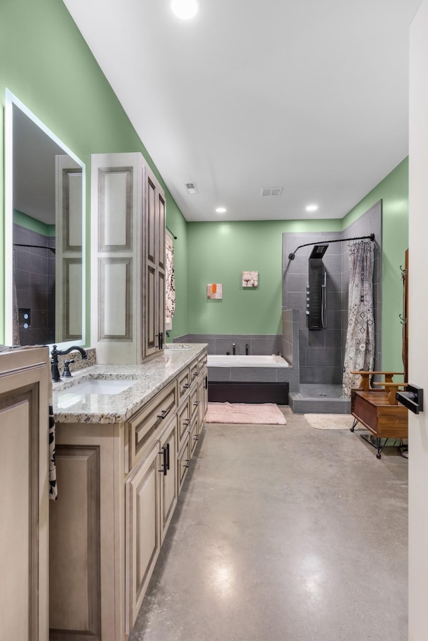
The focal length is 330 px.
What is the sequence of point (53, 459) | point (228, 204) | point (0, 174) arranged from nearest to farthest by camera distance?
point (53, 459) < point (0, 174) < point (228, 204)

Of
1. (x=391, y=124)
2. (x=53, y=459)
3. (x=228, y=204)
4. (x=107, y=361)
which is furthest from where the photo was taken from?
(x=228, y=204)

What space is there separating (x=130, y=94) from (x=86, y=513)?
2801 millimetres

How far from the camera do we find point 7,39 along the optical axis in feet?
4.52

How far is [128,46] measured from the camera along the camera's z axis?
2091 millimetres

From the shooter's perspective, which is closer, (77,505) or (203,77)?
(77,505)

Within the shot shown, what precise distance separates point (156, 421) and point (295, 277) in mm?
4624

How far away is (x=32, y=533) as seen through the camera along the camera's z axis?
0.79 m

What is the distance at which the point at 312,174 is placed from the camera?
3.92 metres

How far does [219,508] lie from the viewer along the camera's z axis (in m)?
2.16

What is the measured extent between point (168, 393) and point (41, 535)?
960 mm

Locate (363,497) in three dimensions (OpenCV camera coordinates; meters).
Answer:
(1.05, 1.24, 2.31)

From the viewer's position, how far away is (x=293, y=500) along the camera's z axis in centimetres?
226

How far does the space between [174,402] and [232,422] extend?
2.14m

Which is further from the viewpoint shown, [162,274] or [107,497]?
[162,274]

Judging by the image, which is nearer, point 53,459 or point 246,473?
point 53,459

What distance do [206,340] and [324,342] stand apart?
2.00 meters

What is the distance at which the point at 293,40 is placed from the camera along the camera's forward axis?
6.70 feet

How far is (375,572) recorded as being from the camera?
162cm

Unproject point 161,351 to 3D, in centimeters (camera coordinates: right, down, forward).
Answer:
(-45, 26, 282)

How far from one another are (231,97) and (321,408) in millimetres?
3572

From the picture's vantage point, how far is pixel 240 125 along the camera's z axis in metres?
2.91

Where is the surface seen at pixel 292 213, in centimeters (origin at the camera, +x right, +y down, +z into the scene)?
(127, -174, 534)
